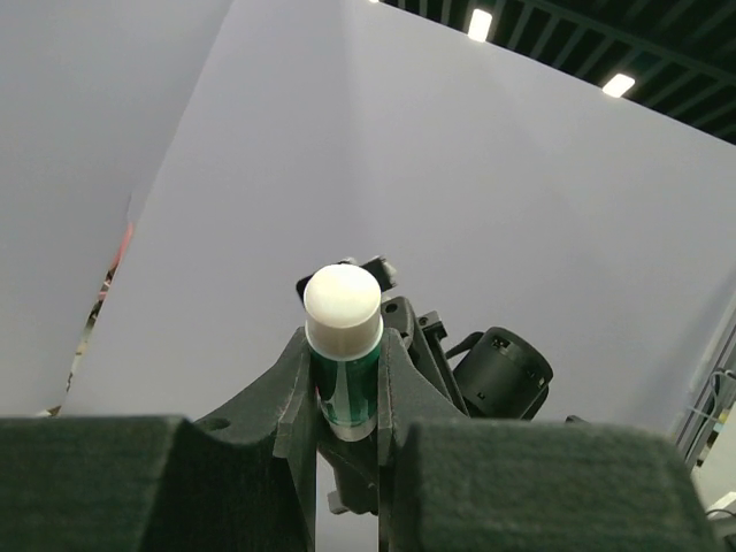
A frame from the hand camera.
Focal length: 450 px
How far off is the surface at x=237, y=142 from the surface at x=558, y=231? (in mm) A rough figure will do. Format: JSON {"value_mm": 596}
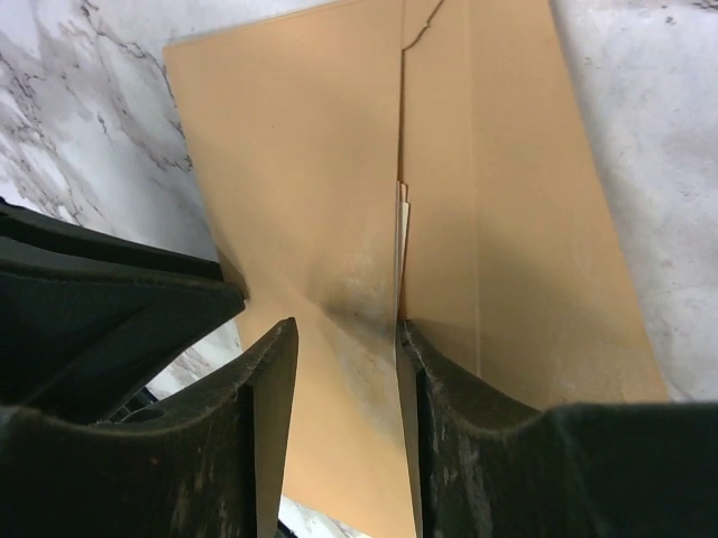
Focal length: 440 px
How far off is the surface at x=370, y=313 from the surface at x=638, y=122? (in mm) A rough figure will do. Format: JSON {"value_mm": 95}
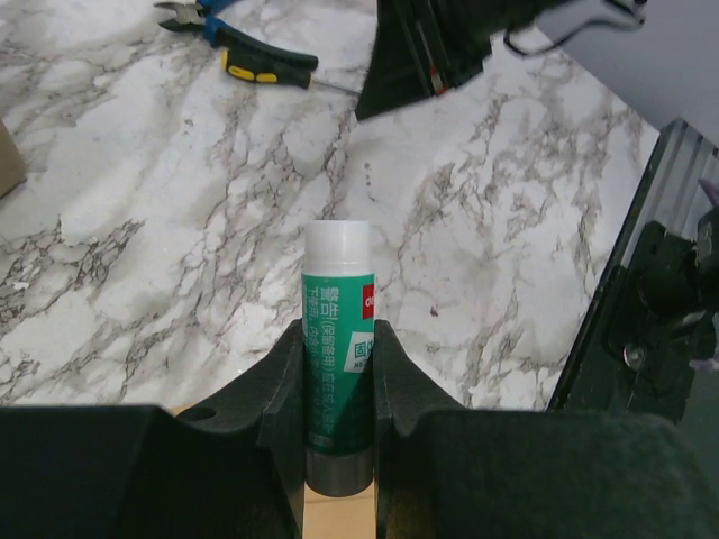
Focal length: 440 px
How far off is the surface at x=120, y=322 from the surface at x=309, y=390? (in mm) A rough figure will do. Format: JSON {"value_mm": 260}
